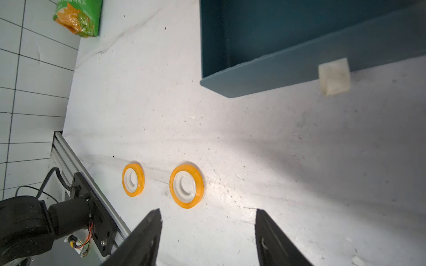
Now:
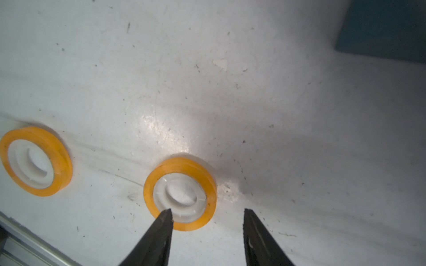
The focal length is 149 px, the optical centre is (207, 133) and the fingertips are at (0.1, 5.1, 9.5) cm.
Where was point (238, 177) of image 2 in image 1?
[211, 169]
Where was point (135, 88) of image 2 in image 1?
[165, 136]
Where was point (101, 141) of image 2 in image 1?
[155, 164]
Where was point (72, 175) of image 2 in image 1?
[144, 184]
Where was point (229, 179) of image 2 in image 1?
[207, 172]
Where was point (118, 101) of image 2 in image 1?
[160, 143]
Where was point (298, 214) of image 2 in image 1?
[250, 190]
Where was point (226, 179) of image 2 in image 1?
[206, 172]
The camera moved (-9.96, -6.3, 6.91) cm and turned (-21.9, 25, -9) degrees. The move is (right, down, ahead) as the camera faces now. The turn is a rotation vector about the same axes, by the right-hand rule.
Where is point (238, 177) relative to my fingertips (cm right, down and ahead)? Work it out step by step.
Match in image 1: (211, 169)
Lens distortion: small
Corrected for the turn = (211, 169) rotated by (21.9, -25, 9) degrees = (141, 106)
Disparity in x = 141 - 238 = -97 px
Pixels from centre = 141 - 207 = -66 px
Depth = (focal length · move right - pixels from centre · move ahead) / disparity = (149 · (-9.96) - (-66) · 6.91) / (-97) = (-1484.04 - (-456.06)) / (-97) = -1027.98 / (-97) = 10.6 cm
Right of the camera ≈ 2.2 cm
Down from the camera ≈ 2.9 cm
From the fingertips = (right, down, depth) - fingertips = (2.2, 2.9, 10.6) - (0.1, 5.1, 9.5) = (2.1, -2.2, 1.1) cm
Between the fingers? no
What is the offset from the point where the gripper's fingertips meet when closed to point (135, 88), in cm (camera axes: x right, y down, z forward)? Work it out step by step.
Match in image 1: (165, 136)
Lens distortion: small
Corrected for the turn = (165, 136) rotated by (21.9, -25, 9) degrees = (75, 52)
Disparity in x = 75 - 135 = -60 px
Pixels from centre = 75 - 207 = -132 px
Depth = (focal length · move right - pixels from centre · move ahead) / disparity = (149 · (-9.96) - (-132) · 6.91) / (-60) = (-1484.04 - (-912.12)) / (-60) = -571.92 / (-60) = 9.5 cm
Right of the camera ≈ -4.6 cm
Down from the camera ≈ -2.6 cm
From the fingertips = (right, down, depth) - fingertips = (-4.6, -2.6, 9.5) - (0.1, 5.1, 9.5) = (-4.7, -7.7, 0.0) cm
Between the fingers? no
